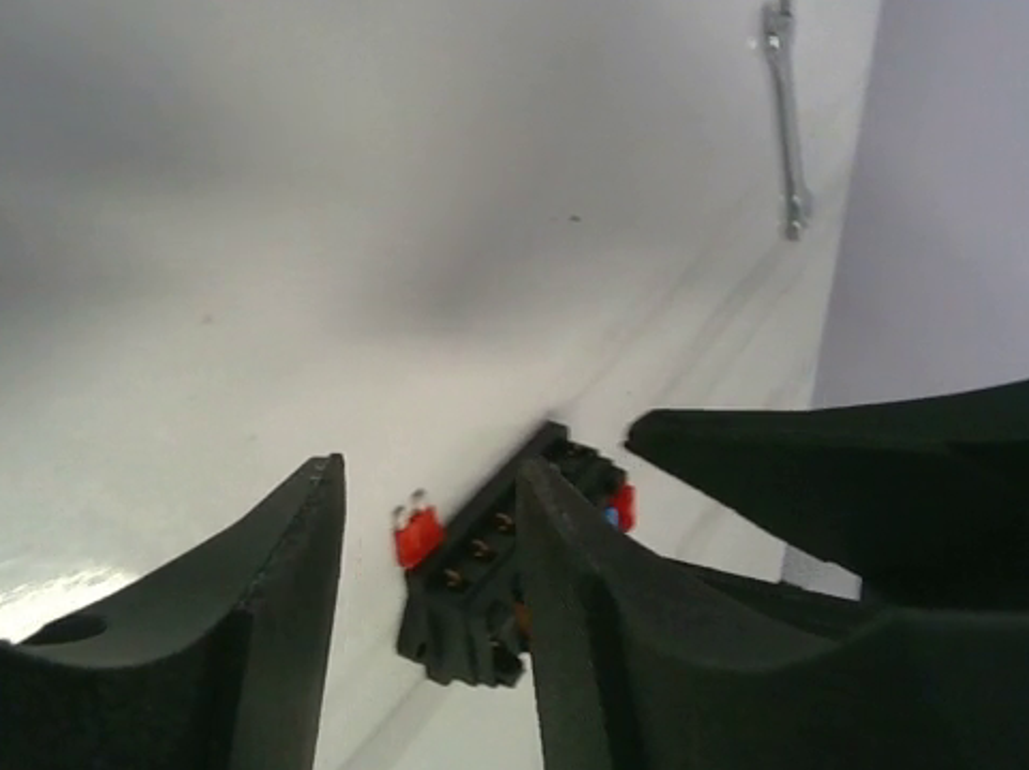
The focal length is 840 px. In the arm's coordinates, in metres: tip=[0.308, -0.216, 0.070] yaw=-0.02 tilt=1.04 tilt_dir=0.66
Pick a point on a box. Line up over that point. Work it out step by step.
Box: pixel (480, 578)
Going straight down, the gripper lands at: (176, 396)
Gap right in the picture ≈ 0.091 m
Gap up in the picture ≈ -0.081 m
Picture right, in the arm's axes = (cos(yaw), sin(yaw)) = (cos(-0.02), sin(-0.02)) = (1.000, -0.020)
Picture up, in the arm's axes = (-sin(yaw), cos(yaw)) = (0.020, 1.000)
Move = gap right × picture right + gap up × picture up = 0.091 × (1.000, -0.020) + (-0.081) × (0.020, 1.000) = (0.089, -0.083) m
Goal = tip + move = (0.308, -0.216) + (0.089, -0.083) = (0.397, -0.299) m
Length of the move = √(0.089² + (-0.083)²) = 0.122 m
Lined up to begin with (within 0.02 m)? 0.122 ≥ 0.02, so no
